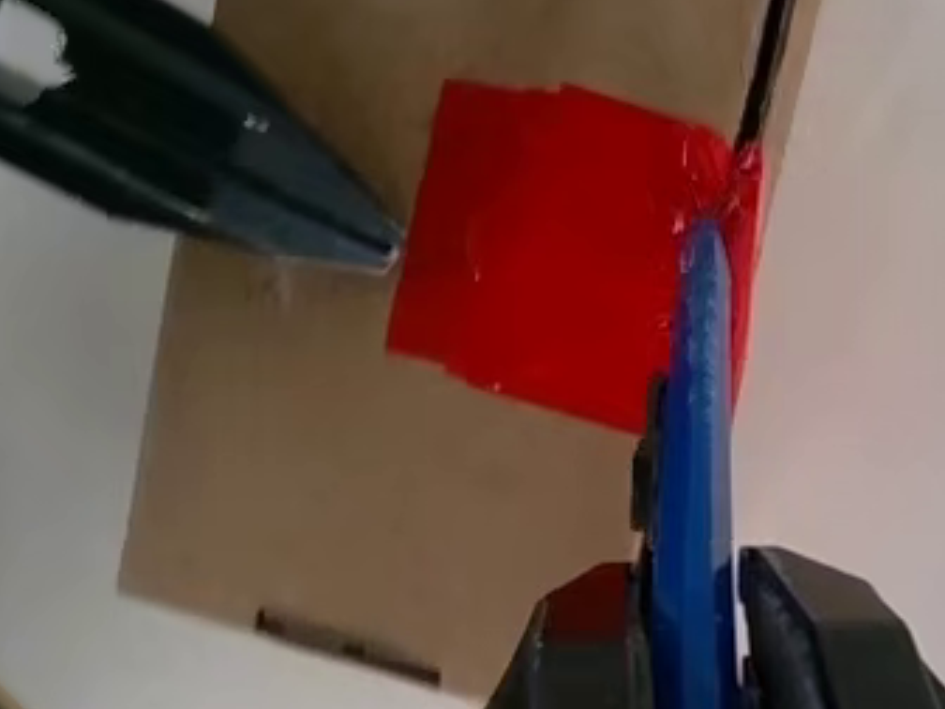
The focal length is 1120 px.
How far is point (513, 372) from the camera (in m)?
0.144
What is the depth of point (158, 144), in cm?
13.9
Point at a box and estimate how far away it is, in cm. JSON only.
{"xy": [344, 502], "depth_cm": 14.9}
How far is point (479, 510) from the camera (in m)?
0.145
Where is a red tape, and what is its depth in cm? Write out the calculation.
Pixel: (555, 158)
Opposite edges: (553, 405), (619, 103)
Apparent span = √((619 − 553)² + (405 − 103)²) = 309 px
Physical span ≈ 3.8 cm
Depth = focal length × physical span / apparent span = 1120 × 3.8 / 309 = 13.8 cm
